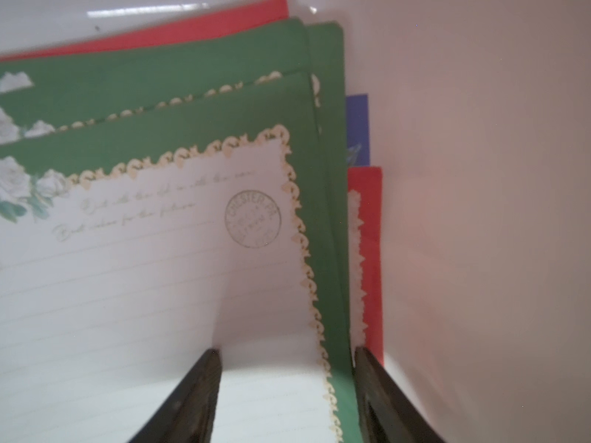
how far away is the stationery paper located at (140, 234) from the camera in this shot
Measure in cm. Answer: 8.5
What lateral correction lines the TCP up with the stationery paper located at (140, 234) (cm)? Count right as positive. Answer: -5.2
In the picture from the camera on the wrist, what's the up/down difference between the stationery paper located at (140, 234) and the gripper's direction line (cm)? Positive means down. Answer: -4.6
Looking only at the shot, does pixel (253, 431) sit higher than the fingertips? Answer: no
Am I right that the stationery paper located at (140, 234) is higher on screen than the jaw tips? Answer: yes
